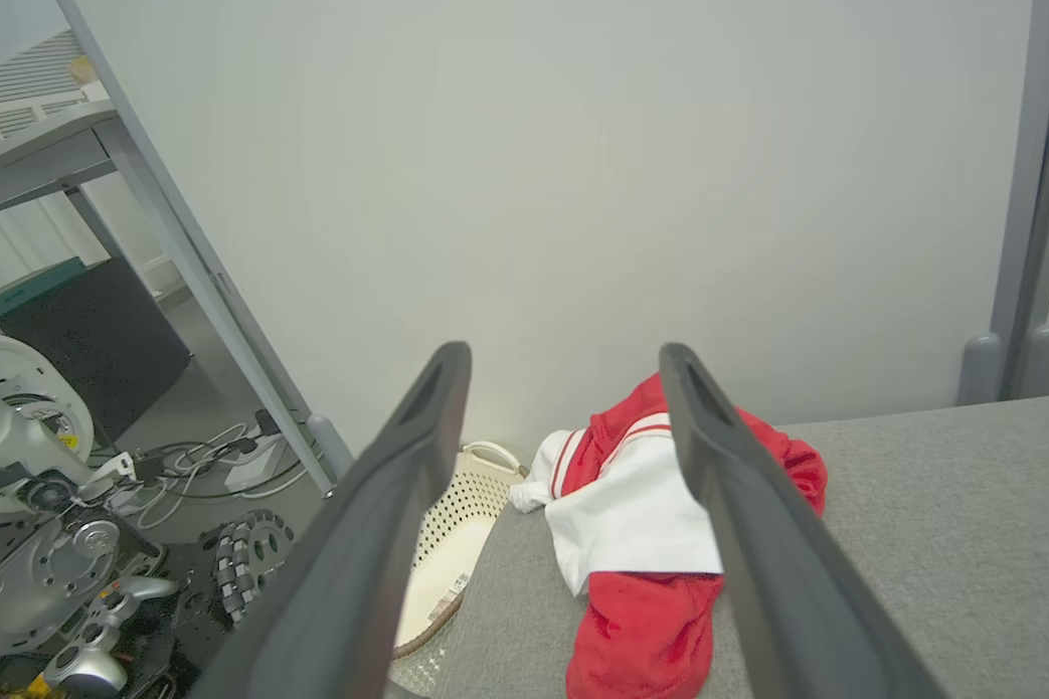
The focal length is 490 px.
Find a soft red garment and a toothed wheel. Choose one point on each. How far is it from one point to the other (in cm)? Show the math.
Soft red garment: pixel (643, 642), depth ≈ 23.8 cm
Toothed wheel: pixel (253, 544), depth ≈ 69.3 cm
Difference across the image ≈ 52.6 cm
Depth difference = 69.3 - 23.8 = 45.5 cm
Distance = √(difference across the image² + depth difference²) = √(52.6² + 45.5²) = 69.5 cm
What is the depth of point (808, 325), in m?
0.613
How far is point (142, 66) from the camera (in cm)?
56.1
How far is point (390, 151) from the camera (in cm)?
57.8
